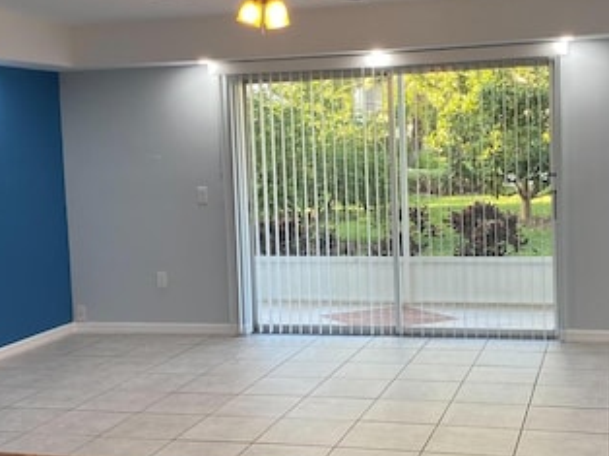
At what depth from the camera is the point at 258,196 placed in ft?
21.4

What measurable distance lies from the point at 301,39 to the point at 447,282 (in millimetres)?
2043

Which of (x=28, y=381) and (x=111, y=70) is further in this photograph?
(x=111, y=70)

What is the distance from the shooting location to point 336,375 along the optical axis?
536cm

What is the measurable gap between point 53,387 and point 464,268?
114 inches

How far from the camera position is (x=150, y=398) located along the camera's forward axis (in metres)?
5.04

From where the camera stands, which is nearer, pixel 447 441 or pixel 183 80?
pixel 447 441

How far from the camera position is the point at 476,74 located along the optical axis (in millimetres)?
5889

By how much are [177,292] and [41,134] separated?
5.34 feet

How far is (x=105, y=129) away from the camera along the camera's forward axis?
22.2ft

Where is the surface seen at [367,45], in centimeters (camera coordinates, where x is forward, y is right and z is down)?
(565, 43, -125)

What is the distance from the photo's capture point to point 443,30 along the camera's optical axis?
546 cm

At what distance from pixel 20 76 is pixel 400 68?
2866mm

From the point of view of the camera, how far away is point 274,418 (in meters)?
4.57

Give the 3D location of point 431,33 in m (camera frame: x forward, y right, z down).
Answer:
(5.49, 0.85, -1.29)

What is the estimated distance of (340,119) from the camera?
6216 mm

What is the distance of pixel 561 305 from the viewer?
5.86 meters

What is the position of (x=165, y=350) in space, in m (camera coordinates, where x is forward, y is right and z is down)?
(6.26, -1.01, 0.89)

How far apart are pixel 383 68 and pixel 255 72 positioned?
3.26 feet

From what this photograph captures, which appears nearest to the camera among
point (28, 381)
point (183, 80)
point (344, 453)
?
point (344, 453)

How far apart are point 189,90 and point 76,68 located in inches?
33.5

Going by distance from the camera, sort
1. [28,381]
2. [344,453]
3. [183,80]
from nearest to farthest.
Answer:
[344,453] < [28,381] < [183,80]

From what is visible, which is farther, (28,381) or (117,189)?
(117,189)
